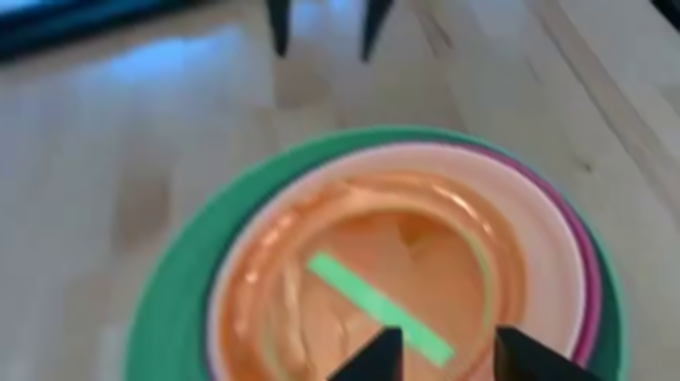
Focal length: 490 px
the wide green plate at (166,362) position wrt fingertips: 13.5cm left, then 8.2cm down, then 12.4cm forward.
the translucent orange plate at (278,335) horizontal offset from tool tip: 7.3cm left.
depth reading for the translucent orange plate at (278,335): 24.7cm.
